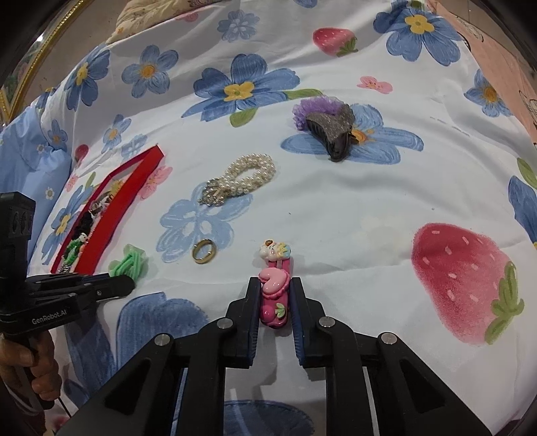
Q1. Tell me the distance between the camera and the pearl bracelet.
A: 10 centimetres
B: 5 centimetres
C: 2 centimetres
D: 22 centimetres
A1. D

